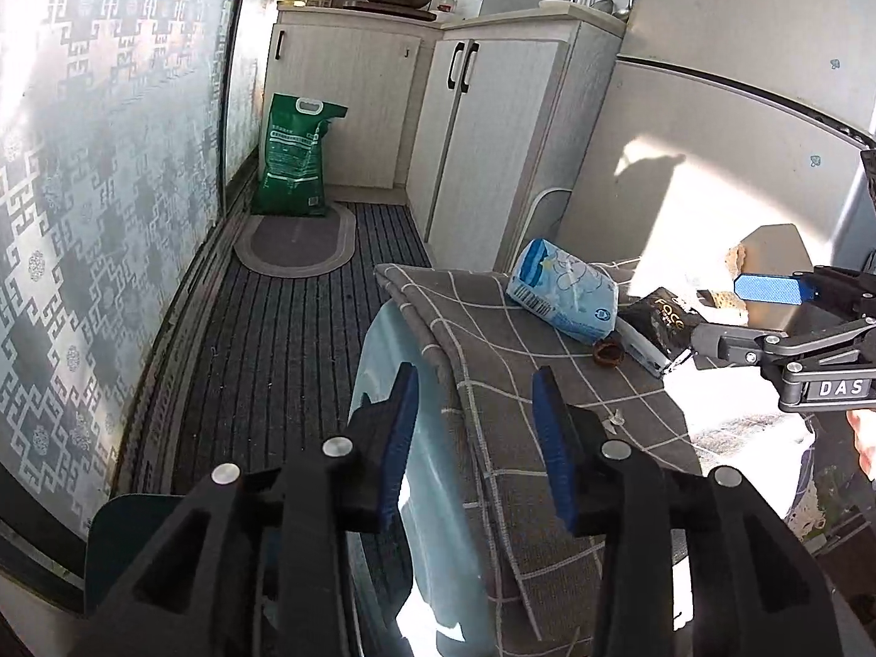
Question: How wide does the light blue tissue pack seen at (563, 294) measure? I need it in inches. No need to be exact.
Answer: I'd say 3in.

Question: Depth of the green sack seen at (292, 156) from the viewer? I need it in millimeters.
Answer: 1151mm.

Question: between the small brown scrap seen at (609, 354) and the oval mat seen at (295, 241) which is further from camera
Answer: That's the oval mat.

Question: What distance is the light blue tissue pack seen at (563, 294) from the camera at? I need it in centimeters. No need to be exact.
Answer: 25cm from the camera.

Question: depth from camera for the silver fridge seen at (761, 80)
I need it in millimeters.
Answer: It's 272mm away.

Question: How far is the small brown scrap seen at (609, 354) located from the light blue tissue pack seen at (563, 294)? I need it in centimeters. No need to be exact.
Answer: About 5cm apart.

